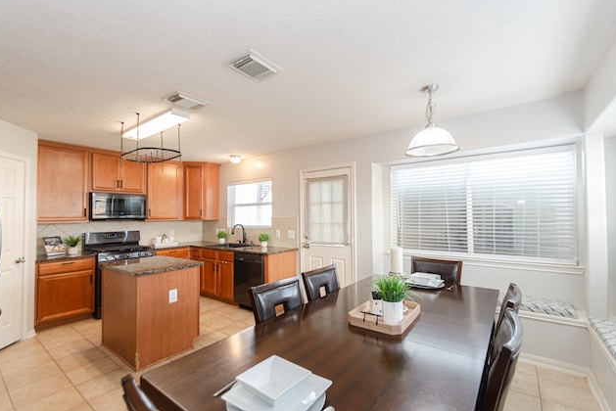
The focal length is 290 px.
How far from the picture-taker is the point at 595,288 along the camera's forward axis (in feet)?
7.59

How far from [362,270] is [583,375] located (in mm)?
2106

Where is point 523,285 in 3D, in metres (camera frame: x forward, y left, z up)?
(2.83, -2.12, -0.79)

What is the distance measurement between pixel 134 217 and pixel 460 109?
15.4 ft

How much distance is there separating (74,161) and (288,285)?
3.85 meters

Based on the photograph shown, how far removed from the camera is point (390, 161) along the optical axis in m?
3.50

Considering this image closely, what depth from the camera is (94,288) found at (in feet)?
12.5

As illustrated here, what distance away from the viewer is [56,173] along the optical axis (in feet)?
12.4

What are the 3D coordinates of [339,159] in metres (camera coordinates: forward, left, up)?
(3.88, -0.42, 0.63)

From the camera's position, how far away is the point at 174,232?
5.39m

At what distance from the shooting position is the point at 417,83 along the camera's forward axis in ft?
7.38

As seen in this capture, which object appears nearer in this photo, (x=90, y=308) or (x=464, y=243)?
(x=464, y=243)

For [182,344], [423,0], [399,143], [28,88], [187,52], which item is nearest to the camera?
[423,0]

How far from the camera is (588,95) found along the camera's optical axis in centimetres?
226

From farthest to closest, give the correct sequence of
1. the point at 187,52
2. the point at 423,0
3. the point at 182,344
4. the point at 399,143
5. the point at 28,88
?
1. the point at 399,143
2. the point at 182,344
3. the point at 28,88
4. the point at 187,52
5. the point at 423,0

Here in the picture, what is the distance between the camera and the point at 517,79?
2202mm

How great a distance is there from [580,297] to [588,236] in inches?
25.2

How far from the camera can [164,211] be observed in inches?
193

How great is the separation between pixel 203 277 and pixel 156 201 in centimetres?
150

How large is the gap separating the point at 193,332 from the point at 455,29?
3.29m

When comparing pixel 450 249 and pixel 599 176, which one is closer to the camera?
pixel 599 176

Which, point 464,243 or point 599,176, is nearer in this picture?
point 599,176

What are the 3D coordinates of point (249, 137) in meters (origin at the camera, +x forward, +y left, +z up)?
(3.72, 0.76, 0.88)
